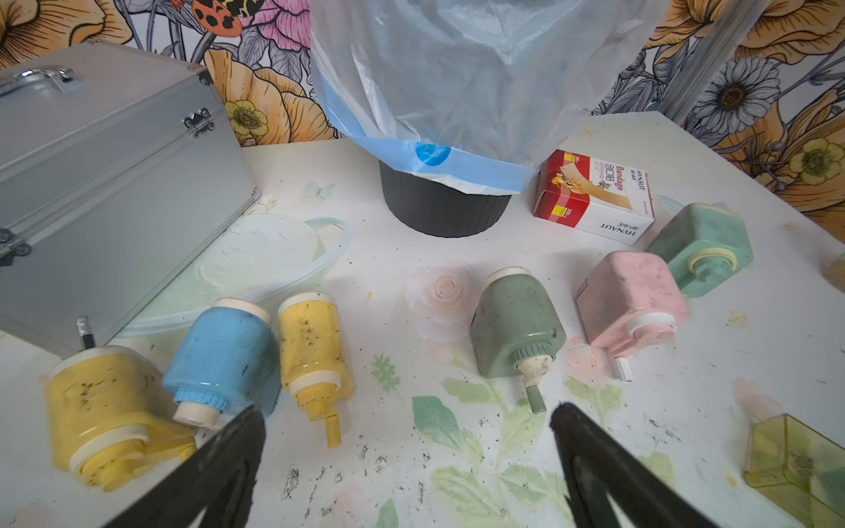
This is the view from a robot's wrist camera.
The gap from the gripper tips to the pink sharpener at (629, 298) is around 0.248 meters.
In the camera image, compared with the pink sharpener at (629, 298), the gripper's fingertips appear lower.
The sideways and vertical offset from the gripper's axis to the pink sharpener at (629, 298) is 0.187 meters to the right and 0.059 meters down.
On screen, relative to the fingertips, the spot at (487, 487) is lower.
